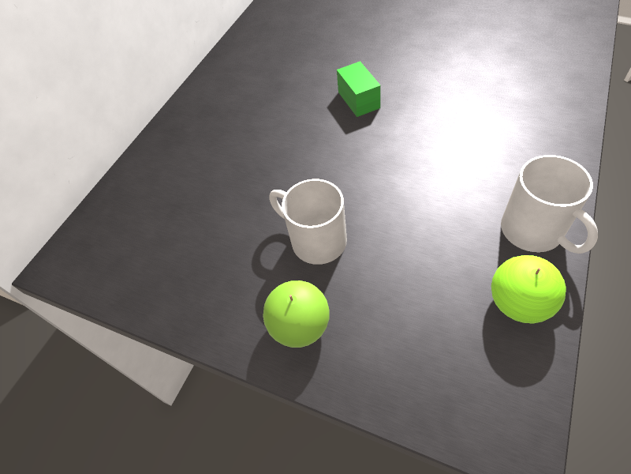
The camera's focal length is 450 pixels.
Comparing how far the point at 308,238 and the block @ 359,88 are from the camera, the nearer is the point at 308,238.
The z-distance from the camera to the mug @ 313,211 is 63 centimetres.
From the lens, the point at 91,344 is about 83 centimetres away.
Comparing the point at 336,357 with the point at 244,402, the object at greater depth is the point at 244,402.
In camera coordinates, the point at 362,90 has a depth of 73 centimetres.
